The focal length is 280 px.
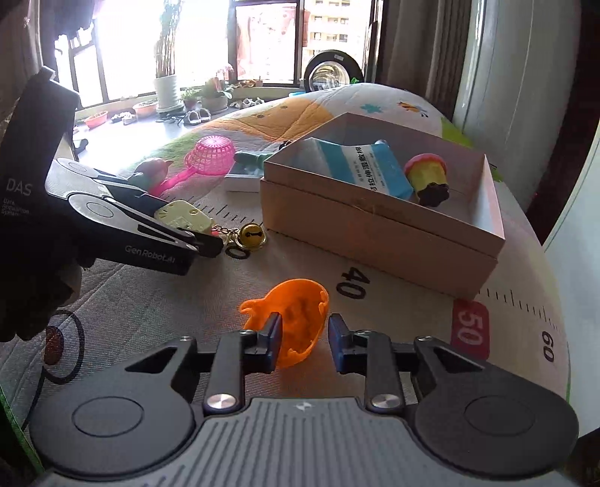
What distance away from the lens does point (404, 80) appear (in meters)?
0.811

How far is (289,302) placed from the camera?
14.8 centimetres

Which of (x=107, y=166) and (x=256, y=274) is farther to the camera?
(x=107, y=166)

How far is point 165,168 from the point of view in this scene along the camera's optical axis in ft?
0.971

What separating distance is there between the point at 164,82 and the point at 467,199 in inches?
117.25

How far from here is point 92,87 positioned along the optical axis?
8.350 feet

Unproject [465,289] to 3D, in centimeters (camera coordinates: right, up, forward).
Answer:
(12.9, -2.8, 19.6)

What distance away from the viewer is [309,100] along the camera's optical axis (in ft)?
1.762

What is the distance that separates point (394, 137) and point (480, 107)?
1.595ft

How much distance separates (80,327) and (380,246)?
250mm

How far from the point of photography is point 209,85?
2.211m

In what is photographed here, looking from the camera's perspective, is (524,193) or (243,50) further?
(243,50)

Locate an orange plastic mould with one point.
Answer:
(296, 314)

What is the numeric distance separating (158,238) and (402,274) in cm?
18.1

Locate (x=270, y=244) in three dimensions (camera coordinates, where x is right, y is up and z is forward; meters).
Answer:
(-0.030, 0.008, 0.249)

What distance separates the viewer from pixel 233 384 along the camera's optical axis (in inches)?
2.54

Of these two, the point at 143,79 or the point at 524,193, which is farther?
the point at 143,79

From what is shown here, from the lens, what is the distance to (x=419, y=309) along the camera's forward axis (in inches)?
7.92
